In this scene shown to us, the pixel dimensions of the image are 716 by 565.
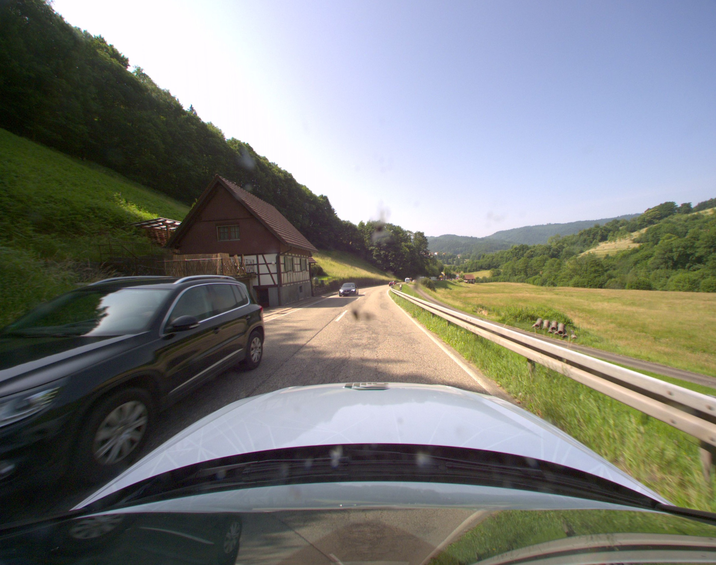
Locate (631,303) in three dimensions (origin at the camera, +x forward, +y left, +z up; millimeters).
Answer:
(71947, -72038, -6099)

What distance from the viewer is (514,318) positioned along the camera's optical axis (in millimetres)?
41301

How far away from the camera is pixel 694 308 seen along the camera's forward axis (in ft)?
193

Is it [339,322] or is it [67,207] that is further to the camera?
[67,207]

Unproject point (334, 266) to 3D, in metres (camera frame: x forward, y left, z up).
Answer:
(61.90, 6.71, 3.26)

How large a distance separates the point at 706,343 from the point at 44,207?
2550 inches

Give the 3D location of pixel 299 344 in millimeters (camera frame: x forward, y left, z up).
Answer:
(6518, 1559, -1540)

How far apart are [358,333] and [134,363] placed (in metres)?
5.71

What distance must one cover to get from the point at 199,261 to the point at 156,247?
690 cm

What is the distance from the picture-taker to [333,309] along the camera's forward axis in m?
15.0

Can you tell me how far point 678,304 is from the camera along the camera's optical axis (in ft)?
213

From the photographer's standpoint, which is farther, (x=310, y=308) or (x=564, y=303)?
(x=564, y=303)

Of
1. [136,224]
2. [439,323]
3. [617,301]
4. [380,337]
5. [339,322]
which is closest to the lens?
[380,337]

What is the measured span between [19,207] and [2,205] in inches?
53.7

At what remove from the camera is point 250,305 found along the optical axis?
479 cm

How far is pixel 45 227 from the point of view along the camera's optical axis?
13422mm

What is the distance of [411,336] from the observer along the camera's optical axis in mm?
7388

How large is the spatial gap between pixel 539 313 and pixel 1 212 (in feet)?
175

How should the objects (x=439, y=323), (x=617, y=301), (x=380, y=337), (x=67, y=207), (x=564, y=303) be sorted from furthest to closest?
(x=617, y=301), (x=564, y=303), (x=67, y=207), (x=439, y=323), (x=380, y=337)

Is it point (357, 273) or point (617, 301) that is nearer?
point (357, 273)

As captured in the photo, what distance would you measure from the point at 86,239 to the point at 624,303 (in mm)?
103367

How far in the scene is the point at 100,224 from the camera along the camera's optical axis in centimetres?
1606

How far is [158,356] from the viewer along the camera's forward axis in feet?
8.84
